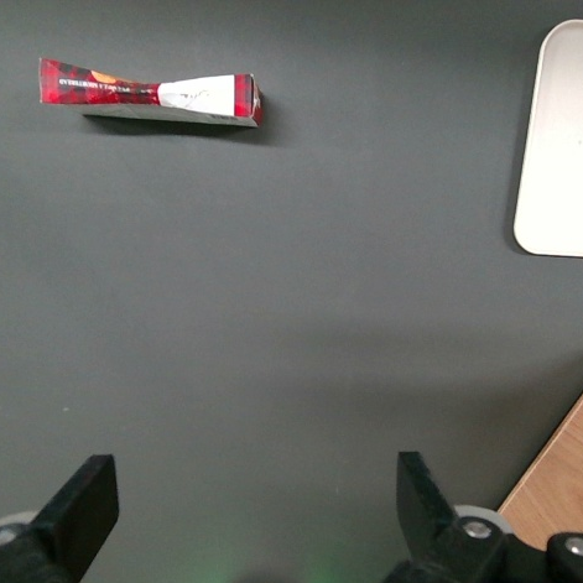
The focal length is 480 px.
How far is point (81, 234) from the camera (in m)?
0.606
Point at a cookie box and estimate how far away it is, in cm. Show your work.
Position in the image: (150, 98)
Edges: (39, 85), (261, 101)
Apparent size = √((261 − 39)² + (101 − 85)²) = 223 px
Physical size ≈ 22.0 cm
Depth = focal length × physical size ÷ apparent size = 480 × 22.0 ÷ 223 = 47.4 cm
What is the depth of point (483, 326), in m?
0.628
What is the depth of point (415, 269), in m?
0.612
